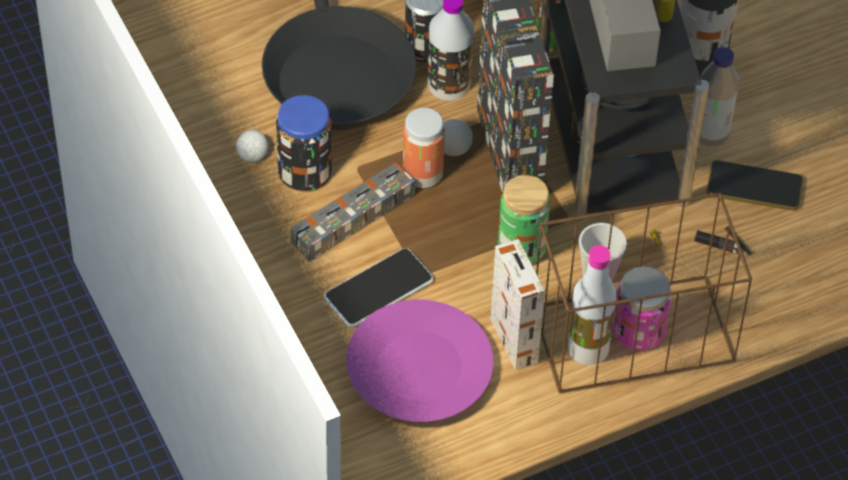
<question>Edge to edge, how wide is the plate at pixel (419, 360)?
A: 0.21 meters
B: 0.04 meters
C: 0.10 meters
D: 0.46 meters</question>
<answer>A</answer>
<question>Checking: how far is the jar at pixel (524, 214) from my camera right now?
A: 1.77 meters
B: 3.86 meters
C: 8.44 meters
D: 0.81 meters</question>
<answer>B</answer>
